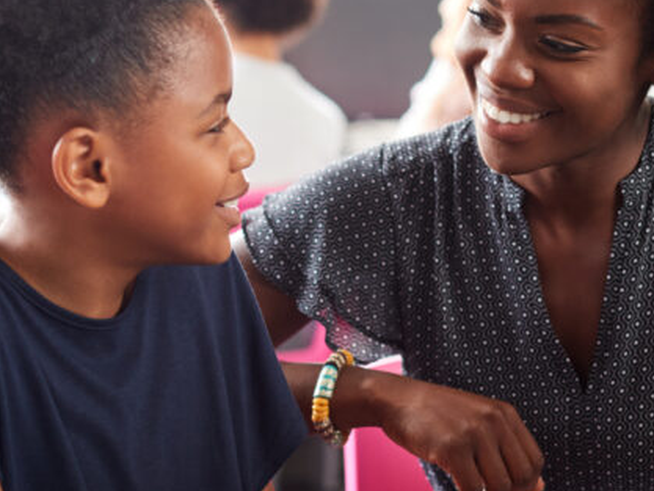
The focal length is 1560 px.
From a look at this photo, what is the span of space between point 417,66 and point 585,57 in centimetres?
237

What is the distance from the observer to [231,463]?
4.25ft

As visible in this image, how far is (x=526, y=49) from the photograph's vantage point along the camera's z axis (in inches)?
54.2

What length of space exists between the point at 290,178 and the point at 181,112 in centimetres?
180

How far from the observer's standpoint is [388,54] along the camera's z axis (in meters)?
3.72

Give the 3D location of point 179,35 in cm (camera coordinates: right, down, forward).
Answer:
(-11, -16, 122)

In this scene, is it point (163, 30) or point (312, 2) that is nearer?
point (163, 30)

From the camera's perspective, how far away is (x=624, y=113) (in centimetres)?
145

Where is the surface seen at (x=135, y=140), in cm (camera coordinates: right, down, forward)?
(-14, -8, 120)

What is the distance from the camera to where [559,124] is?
1398mm

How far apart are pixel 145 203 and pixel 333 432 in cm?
32

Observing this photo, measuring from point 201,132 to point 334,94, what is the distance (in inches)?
97.1

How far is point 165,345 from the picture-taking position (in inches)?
50.5

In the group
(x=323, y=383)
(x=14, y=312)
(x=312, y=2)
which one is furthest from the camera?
(x=312, y=2)

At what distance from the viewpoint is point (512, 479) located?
128 cm

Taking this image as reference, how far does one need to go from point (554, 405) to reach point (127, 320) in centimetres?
43

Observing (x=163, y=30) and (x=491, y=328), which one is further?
(x=491, y=328)

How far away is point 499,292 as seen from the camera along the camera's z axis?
1487mm

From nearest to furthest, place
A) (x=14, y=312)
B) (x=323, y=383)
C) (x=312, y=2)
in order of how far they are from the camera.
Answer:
(x=14, y=312)
(x=323, y=383)
(x=312, y=2)

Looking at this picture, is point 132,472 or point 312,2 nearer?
point 132,472

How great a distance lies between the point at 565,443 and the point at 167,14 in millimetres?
548

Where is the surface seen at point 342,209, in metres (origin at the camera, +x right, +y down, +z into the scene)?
(0.02, -0.03, 1.51)

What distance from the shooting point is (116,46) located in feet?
3.92
